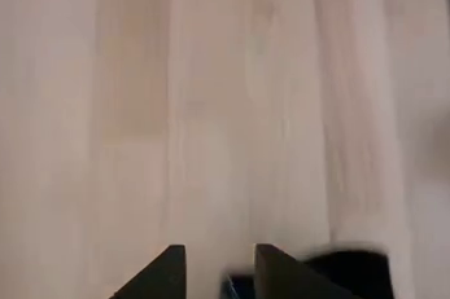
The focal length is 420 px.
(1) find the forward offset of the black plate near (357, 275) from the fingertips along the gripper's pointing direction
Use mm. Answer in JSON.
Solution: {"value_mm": 108}
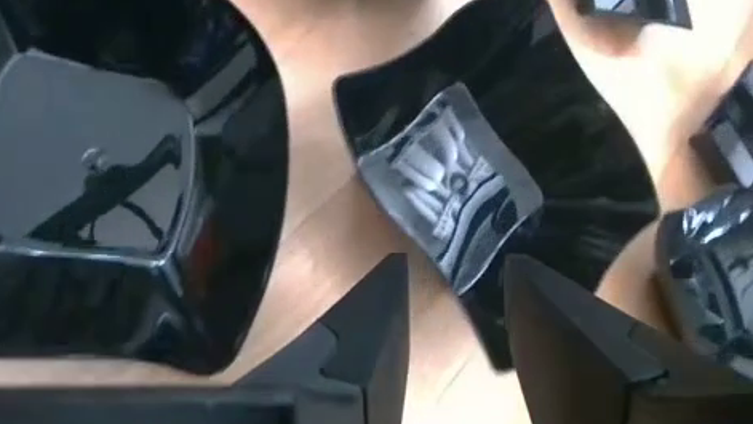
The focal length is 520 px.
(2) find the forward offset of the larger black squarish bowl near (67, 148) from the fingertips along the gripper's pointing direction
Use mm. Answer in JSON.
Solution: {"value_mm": 23}
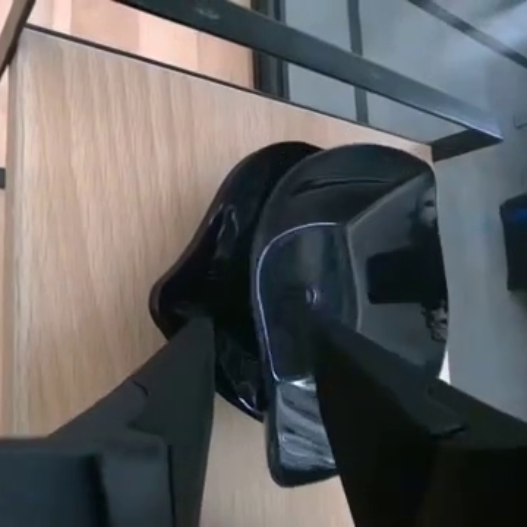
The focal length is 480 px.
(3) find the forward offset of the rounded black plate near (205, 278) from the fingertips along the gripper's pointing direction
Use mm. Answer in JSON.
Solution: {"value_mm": 20}
